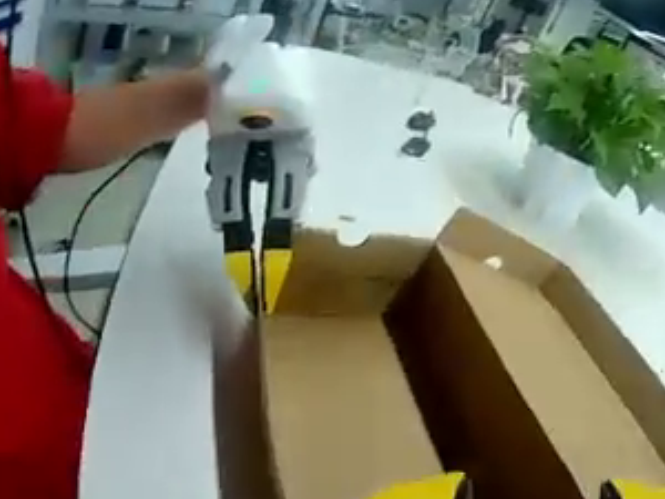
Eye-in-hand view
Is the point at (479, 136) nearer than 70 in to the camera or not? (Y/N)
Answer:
Y
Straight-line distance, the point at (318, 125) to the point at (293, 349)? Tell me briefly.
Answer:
I get 24.3 in.
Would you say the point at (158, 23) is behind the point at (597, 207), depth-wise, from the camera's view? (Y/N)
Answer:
Y
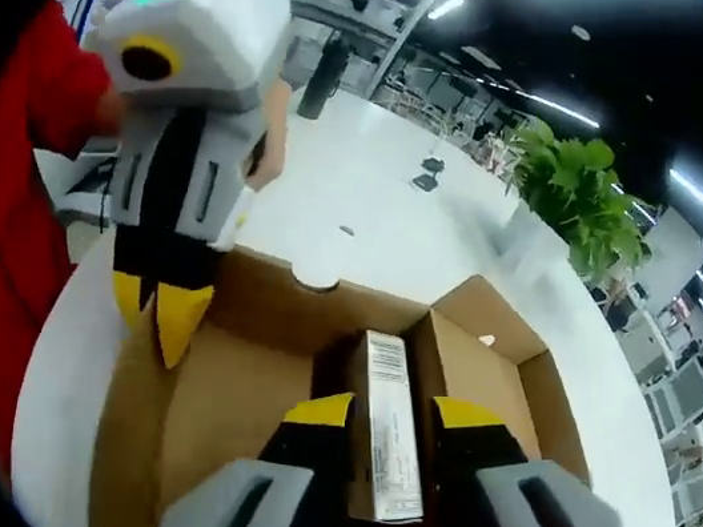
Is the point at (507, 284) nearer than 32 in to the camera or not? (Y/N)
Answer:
Y
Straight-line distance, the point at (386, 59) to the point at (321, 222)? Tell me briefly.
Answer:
I get 73.9 in.
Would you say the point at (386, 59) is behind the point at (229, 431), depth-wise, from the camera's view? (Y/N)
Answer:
Y
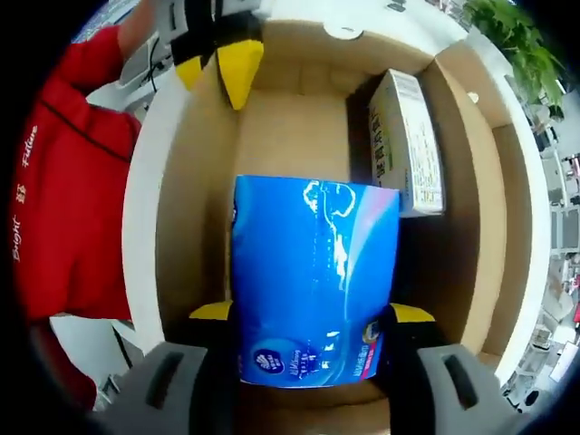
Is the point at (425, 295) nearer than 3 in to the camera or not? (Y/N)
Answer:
N
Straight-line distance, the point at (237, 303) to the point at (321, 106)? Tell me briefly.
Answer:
I get 7.1 in.
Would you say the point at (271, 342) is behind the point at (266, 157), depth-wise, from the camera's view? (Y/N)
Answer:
N
